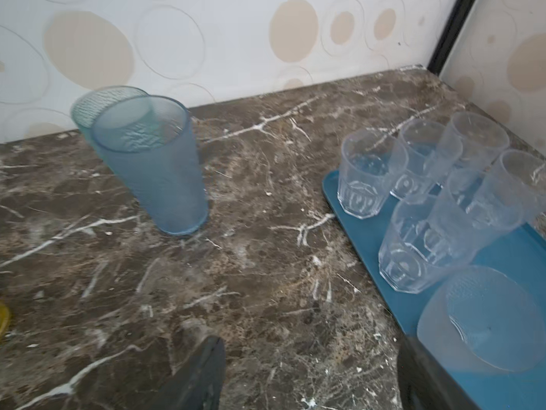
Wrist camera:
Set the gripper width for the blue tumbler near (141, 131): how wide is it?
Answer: 3 inches
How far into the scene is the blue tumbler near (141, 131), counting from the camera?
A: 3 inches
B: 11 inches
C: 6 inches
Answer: B
